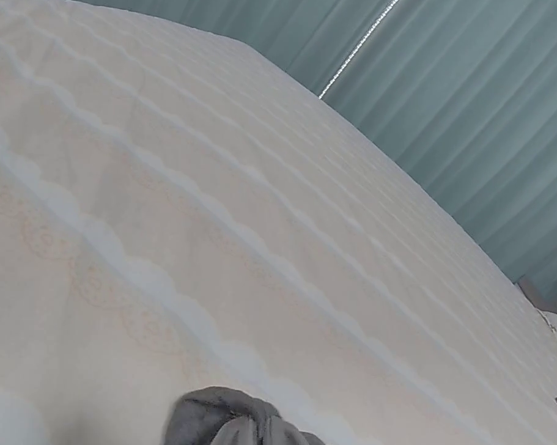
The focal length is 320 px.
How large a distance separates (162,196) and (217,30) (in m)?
1.43

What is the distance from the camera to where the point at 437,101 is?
1.20 m

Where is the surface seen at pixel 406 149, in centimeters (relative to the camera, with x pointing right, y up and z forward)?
(54.3, 31.5, 130.4)

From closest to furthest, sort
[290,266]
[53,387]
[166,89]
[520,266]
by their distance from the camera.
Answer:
[53,387]
[290,266]
[166,89]
[520,266]

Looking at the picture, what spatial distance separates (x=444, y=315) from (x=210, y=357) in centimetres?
30.7

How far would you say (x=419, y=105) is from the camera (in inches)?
48.22

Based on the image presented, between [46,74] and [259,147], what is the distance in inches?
8.26

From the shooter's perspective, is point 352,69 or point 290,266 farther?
point 352,69

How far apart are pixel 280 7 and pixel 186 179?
1334 millimetres

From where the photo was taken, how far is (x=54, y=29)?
276 millimetres

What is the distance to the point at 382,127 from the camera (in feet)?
4.25

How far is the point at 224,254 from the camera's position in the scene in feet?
0.58

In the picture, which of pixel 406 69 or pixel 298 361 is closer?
pixel 298 361

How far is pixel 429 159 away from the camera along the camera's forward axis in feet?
4.25

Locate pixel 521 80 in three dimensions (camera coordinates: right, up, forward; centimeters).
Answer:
(97.9, 59.6, 106.9)

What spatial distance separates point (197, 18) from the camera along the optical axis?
1.31 metres

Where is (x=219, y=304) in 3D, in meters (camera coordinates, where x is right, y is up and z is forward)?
(-0.028, -0.039, 0.146)

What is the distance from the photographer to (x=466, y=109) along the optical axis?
1180 millimetres

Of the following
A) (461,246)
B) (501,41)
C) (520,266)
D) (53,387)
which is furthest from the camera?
(520,266)

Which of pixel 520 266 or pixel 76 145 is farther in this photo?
pixel 520 266

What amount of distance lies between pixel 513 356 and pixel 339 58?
120.4cm

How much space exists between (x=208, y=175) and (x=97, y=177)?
0.09 meters

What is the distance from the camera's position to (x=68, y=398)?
78 millimetres
